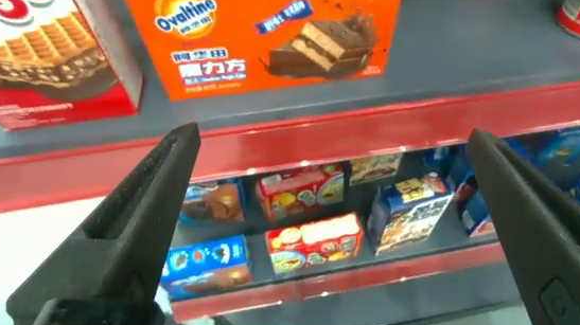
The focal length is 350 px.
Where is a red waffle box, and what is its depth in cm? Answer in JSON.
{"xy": [54, 74], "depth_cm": 24.4}
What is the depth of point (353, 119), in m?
0.297
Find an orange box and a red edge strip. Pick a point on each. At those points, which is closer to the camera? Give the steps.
Orange box: pixel (259, 25), depth ~ 24.8 cm
Red edge strip: pixel (486, 254), depth ~ 68.8 cm
Compare the depths: 24.8 < 68.8
Closer to the camera: orange box
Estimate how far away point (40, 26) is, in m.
0.213
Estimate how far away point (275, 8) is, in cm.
23.9
